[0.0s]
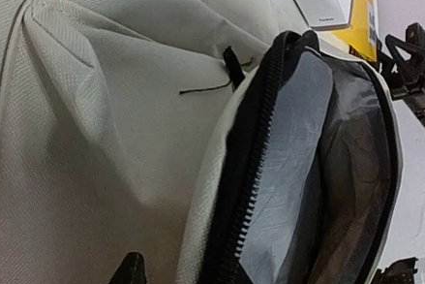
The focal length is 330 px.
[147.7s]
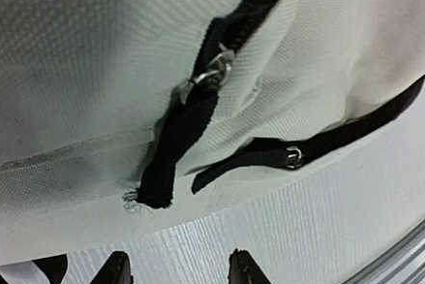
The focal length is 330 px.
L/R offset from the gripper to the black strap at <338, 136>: right: 7 cm
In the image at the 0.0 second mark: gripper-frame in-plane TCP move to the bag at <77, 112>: left: 3 cm; up: 4 cm
